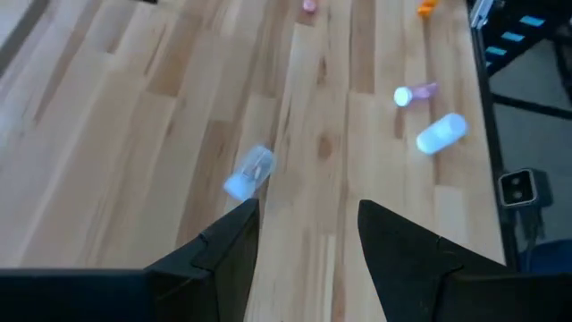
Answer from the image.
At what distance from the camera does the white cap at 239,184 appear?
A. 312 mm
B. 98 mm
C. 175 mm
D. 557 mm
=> A.
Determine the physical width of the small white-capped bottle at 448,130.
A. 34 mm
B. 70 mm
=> A.
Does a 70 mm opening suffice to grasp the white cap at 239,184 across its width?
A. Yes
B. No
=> A.
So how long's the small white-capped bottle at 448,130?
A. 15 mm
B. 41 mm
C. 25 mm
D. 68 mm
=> D.
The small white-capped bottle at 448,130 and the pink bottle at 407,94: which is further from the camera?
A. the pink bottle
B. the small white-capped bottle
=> A.
